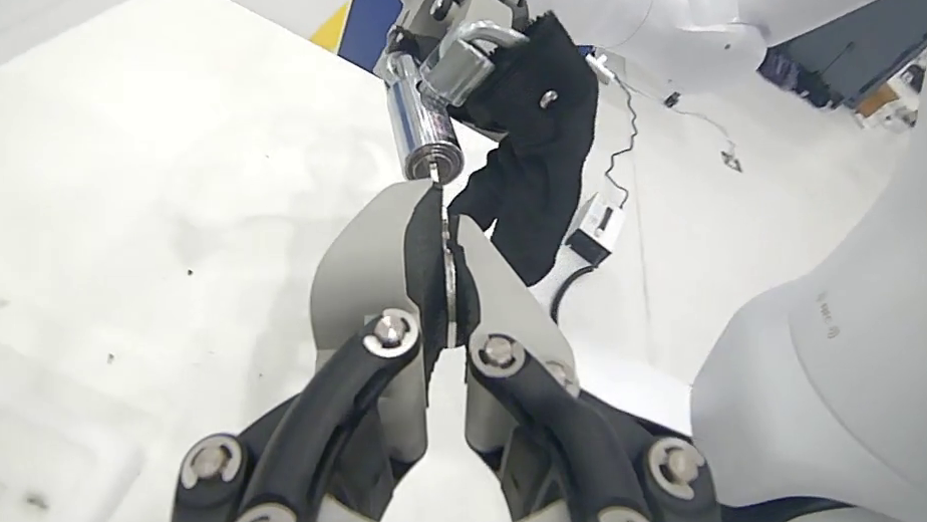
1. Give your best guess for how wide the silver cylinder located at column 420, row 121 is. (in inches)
approximately 0.7 in
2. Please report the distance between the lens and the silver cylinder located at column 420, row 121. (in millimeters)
approximately 152 mm
